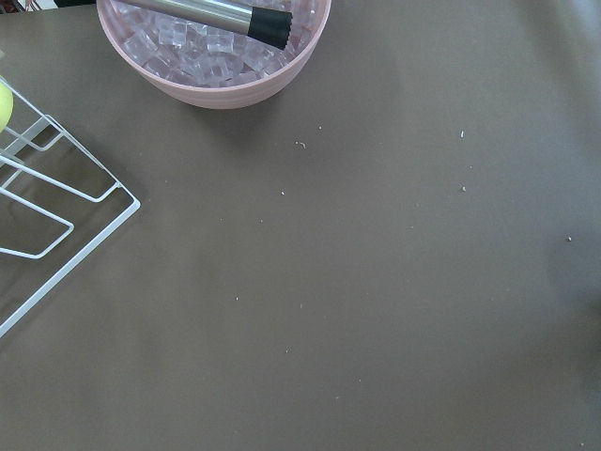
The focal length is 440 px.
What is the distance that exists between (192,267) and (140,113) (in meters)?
0.17

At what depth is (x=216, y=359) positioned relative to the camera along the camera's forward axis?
1.278 ft

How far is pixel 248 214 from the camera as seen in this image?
421 mm

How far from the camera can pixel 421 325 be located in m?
0.40

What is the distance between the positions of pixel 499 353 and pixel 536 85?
0.28 m

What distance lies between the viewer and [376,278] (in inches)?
16.20

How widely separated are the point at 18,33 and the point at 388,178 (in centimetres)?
41.5

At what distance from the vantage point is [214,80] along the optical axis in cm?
39.7

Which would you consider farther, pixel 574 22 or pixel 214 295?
pixel 574 22

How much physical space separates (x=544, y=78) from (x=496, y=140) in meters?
0.10

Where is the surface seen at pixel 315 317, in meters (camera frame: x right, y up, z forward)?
(0.013, -0.082, 0.401)

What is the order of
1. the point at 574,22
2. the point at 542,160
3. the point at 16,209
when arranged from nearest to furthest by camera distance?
1. the point at 16,209
2. the point at 542,160
3. the point at 574,22

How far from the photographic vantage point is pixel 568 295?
415 mm

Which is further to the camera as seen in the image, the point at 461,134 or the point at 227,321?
the point at 461,134

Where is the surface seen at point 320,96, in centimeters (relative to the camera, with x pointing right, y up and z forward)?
(2.0, 13.7, 45.3)

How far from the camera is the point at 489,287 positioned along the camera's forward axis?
414mm

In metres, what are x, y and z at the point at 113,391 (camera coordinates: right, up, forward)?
(-0.163, -0.142, 0.380)

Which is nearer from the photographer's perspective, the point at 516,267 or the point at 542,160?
the point at 516,267

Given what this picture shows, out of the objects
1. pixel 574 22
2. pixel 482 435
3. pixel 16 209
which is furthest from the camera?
pixel 574 22

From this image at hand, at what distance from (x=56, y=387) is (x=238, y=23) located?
1.153 ft

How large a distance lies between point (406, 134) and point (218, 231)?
213 mm

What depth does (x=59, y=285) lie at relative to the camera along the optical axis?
15.71 inches

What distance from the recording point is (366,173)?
1.428ft
